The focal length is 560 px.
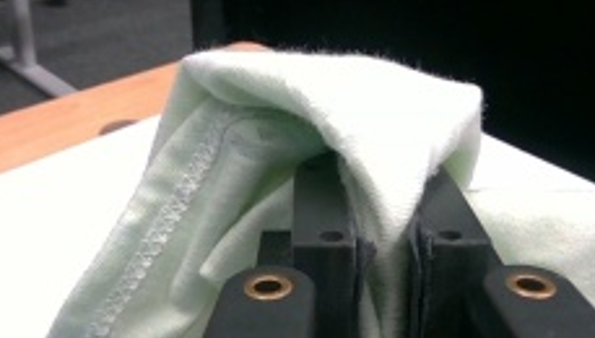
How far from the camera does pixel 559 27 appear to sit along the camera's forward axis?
0.925 meters

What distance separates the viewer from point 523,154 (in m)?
0.551

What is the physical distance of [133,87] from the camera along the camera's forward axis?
57.1cm

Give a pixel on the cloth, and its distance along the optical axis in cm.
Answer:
(240, 191), 11.8 cm

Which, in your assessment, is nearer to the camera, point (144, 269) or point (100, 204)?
point (144, 269)

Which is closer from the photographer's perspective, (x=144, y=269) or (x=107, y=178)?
(x=144, y=269)

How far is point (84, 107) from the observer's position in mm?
521

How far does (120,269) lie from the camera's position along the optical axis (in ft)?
0.416

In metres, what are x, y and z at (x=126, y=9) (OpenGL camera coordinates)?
(-0.714, 0.662, -2.449)

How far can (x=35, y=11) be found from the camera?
2.275 m

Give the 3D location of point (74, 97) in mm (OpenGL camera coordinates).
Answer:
(-205, 65, -534)

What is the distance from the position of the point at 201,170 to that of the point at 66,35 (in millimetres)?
2233

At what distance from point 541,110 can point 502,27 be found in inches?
6.42

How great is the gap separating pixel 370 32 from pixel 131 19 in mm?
1420

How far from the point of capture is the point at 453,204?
9.3 cm

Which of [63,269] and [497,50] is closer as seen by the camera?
[63,269]

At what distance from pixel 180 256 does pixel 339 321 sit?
0.054 meters

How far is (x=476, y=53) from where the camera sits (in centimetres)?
105.5
